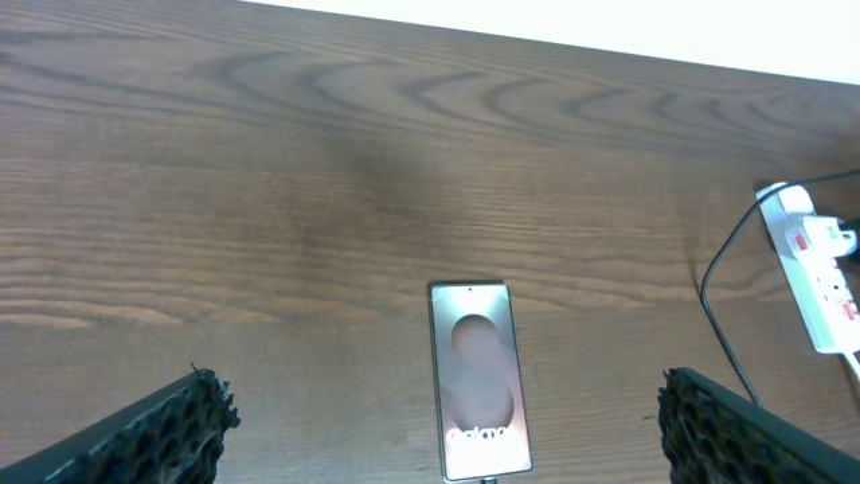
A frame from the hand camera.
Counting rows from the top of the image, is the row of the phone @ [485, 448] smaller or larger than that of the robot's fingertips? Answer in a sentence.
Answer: The row number is larger for the phone @ [485, 448].
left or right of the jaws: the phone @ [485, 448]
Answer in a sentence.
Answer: To grasp the phone @ [485, 448], the jaws have to slide right.
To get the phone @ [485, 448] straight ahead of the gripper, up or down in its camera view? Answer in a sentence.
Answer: For the jaws to point directly at the phone @ [485, 448], the camera frame direction is down.
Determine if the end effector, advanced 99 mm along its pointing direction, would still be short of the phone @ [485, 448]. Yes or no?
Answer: yes
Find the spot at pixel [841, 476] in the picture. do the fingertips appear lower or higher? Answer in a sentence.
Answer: In the picture, the fingertips appear higher than the spot at pixel [841, 476].
